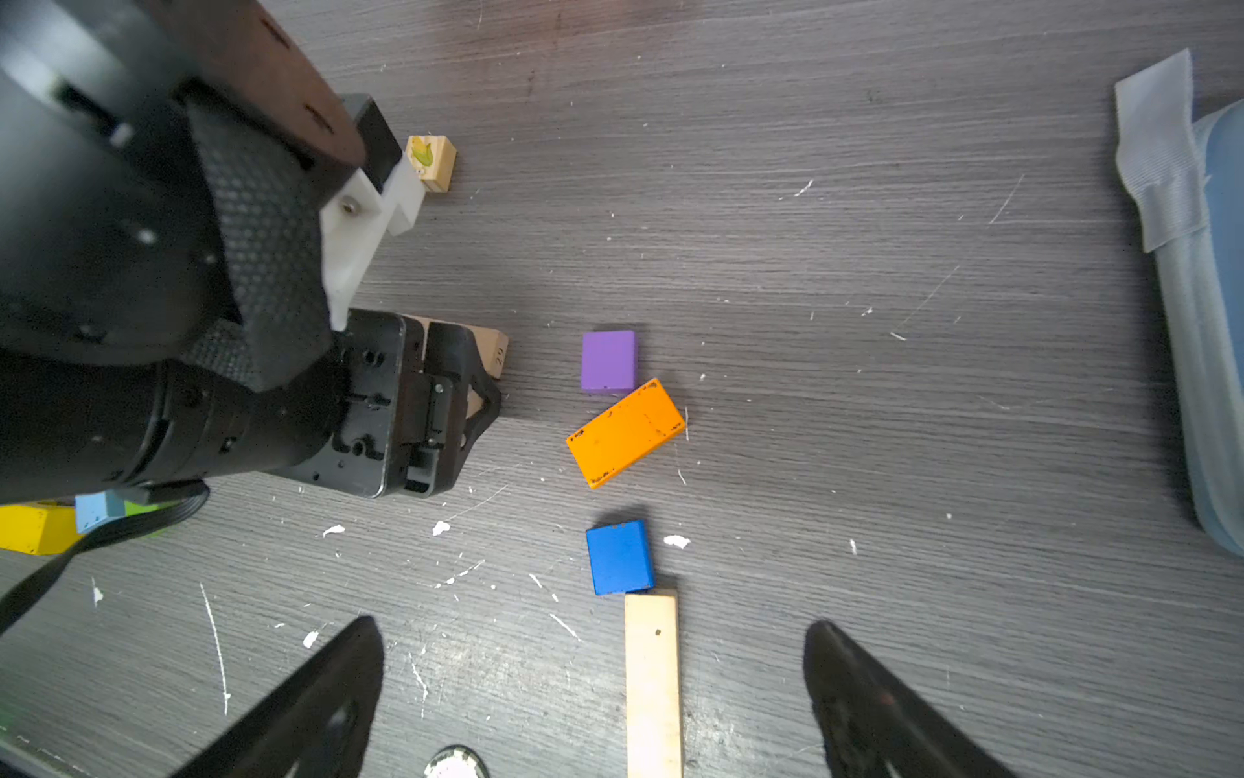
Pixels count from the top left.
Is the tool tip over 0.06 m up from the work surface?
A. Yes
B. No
A
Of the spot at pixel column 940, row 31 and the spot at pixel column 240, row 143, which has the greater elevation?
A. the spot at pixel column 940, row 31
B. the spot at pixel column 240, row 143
B
